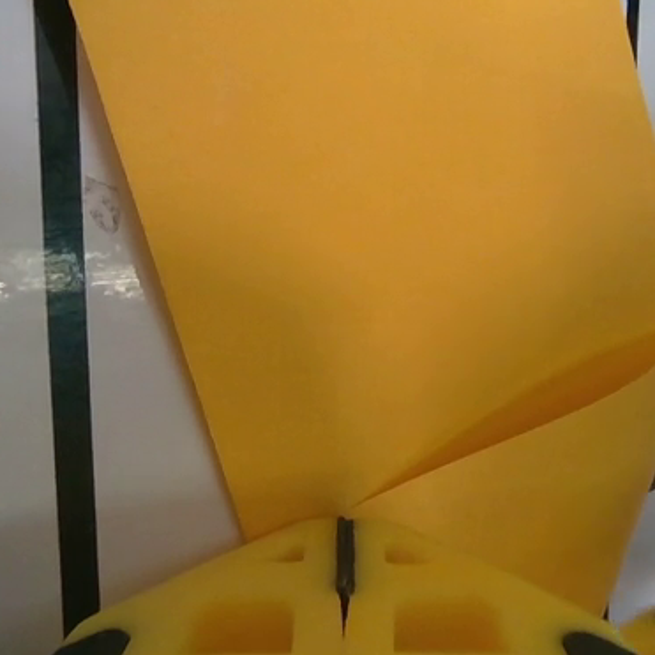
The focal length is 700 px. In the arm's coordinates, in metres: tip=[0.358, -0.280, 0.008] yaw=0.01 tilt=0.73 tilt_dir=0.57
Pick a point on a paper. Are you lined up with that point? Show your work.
Paper: at (373, 189)
Where the gripper would land, going straight down: (334, 547)
Offset right in the image ≈ 0.005 m
Offset up in the image ≈ 0.049 m
Image right, in the arm's axes = (cos(yaw), sin(yaw)) = (cos(0.01), sin(0.01)) = (1.000, 0.010)
Image up, in the arm's axes = (-sin(yaw), cos(yaw)) = (-0.010, 1.000)
Move = offset right × image right + offset up × image up = 0.005 × (1.000, 0.010) + 0.049 × (-0.010, 1.000) = (0.005, 0.049) m
Goal = tip + move = (0.358, -0.280) + (0.005, 0.049) = (0.363, -0.231) m
Distance to move = √(0.005² + 0.049²) = 0.049 m
Lined up (within 0.02 m)? 0.049 ≥ 0.02, so no
